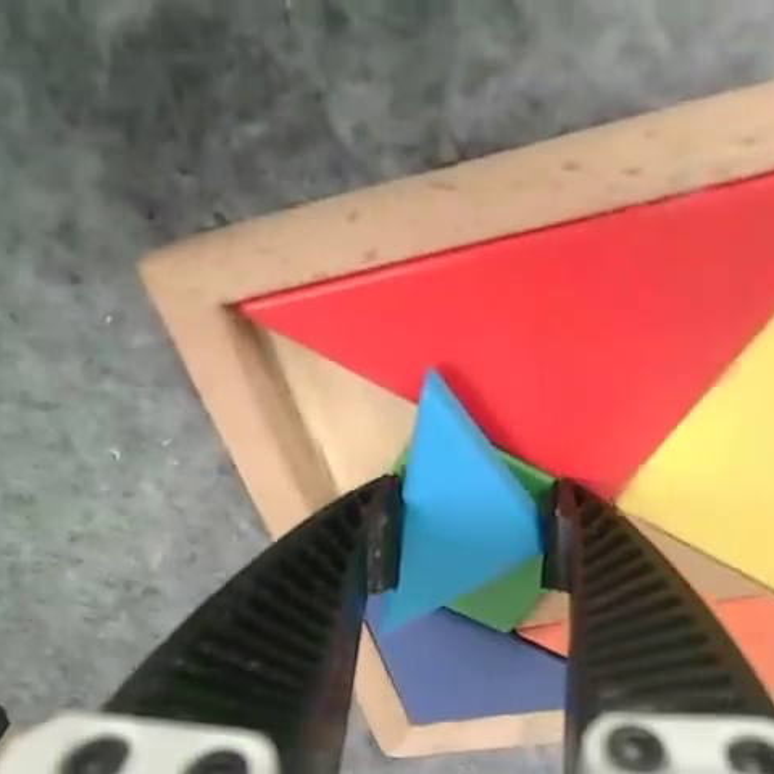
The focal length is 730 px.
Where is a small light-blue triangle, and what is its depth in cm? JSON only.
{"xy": [470, 531], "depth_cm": 11.8}
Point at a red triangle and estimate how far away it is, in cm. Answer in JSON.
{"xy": [581, 334], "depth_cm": 11.1}
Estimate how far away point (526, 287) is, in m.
0.109
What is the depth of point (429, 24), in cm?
10.1
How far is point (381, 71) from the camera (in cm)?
10.5
